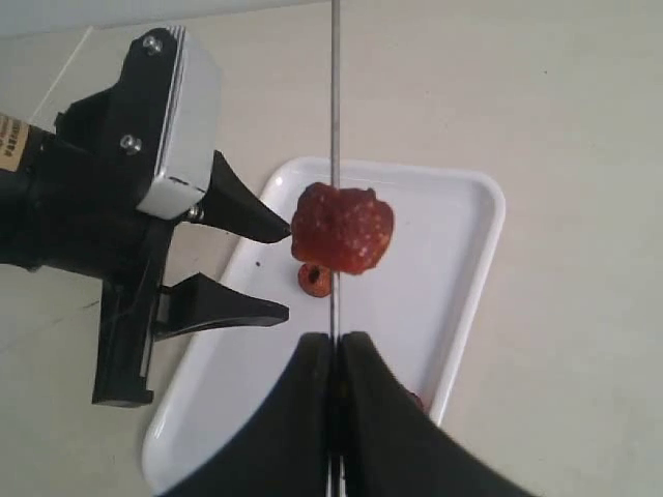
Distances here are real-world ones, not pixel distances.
Can you estimate how far the spot at [267, 133] is from the spot at [528, 228]?

My estimate is 25.6 cm.

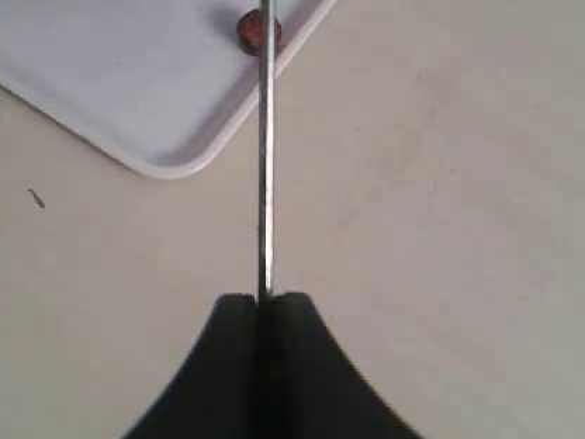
Can you estimate how far the spot at [581, 327] is from the spot at [293, 269]?

My estimate is 14.7 cm.

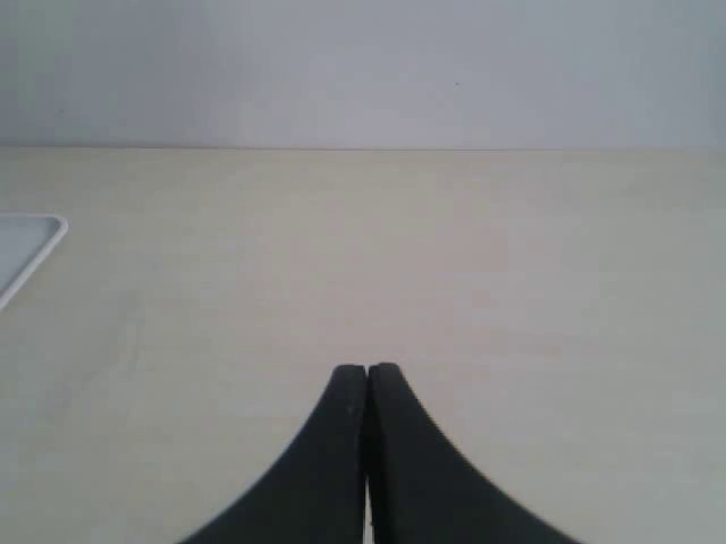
Can you estimate how far the spot at [479, 102] is from the spot at [303, 251]?

My estimate is 29.3 cm.

